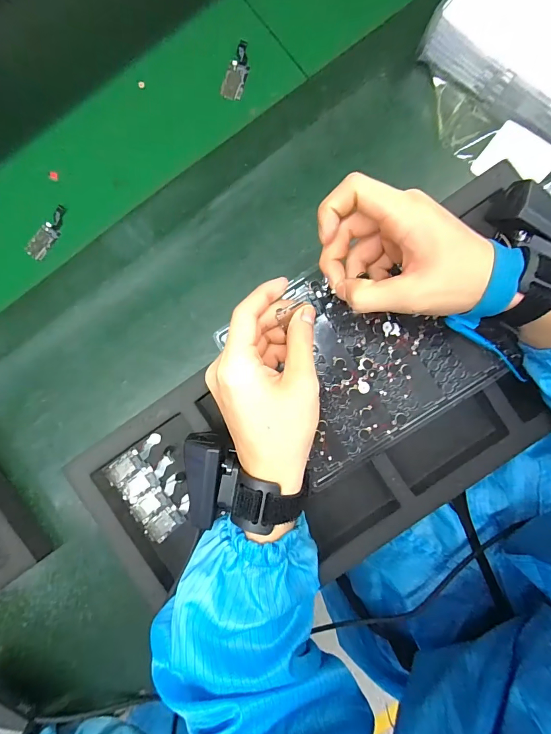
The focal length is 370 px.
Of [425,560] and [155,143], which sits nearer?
[155,143]

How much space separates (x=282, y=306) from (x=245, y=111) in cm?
23.9

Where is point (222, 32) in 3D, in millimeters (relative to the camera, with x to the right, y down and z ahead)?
(-53, -341, 376)

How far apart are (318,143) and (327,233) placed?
0.588ft

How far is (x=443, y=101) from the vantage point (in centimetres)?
35.4

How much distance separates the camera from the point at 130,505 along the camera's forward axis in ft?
1.16

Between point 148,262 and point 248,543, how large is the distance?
276 mm

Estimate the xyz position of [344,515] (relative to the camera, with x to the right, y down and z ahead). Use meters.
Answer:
(0.067, 0.144, 0.358)

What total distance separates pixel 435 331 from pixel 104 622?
42.2 centimetres

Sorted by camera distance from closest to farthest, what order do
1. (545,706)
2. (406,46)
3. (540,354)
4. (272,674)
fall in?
(545,706) < (272,674) < (540,354) < (406,46)

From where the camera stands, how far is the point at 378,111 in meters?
0.36

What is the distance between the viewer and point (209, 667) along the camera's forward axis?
0.24 metres

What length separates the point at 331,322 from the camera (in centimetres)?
33.0

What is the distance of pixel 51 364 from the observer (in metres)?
0.37

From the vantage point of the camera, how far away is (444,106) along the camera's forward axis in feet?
1.16

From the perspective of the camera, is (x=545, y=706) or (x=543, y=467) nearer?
(x=545, y=706)

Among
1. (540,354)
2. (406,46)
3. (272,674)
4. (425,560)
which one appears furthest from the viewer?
(425,560)

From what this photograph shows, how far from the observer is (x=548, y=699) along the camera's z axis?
0.20 metres

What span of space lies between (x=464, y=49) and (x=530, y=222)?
0.20 m

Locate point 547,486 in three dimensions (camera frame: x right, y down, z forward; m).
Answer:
(0.322, 0.141, 0.438)

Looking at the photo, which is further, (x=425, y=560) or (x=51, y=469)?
(x=425, y=560)

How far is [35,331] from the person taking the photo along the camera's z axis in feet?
1.22

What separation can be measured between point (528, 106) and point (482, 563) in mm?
450
